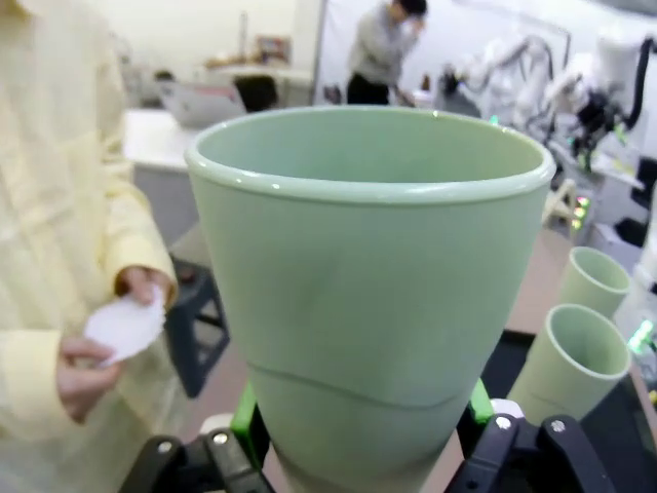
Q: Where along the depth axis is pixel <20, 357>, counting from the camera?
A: The camera is 219 millimeters from pixel <20, 357>.
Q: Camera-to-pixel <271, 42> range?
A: Roughly 3935 millimeters.
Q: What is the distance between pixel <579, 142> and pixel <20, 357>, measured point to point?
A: Roughly 870 millimeters in a straight line.
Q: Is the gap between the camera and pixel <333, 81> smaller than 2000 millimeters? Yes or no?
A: No.
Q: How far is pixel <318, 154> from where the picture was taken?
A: Pixel <318, 154> sits about 116 millimeters away.
